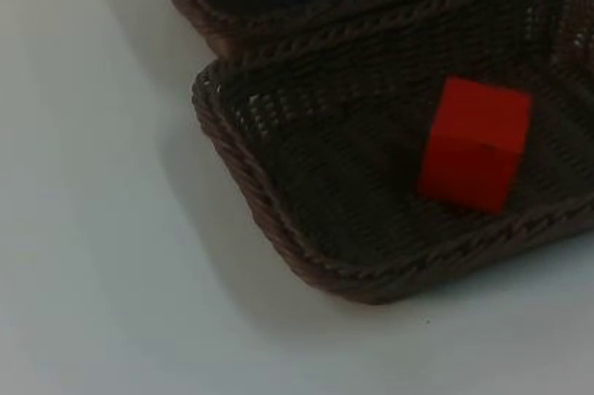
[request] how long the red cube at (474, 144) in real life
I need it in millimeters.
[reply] 68 mm
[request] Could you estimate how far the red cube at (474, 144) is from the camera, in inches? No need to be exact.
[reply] 19 in
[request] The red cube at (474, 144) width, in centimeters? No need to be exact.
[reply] 5 cm
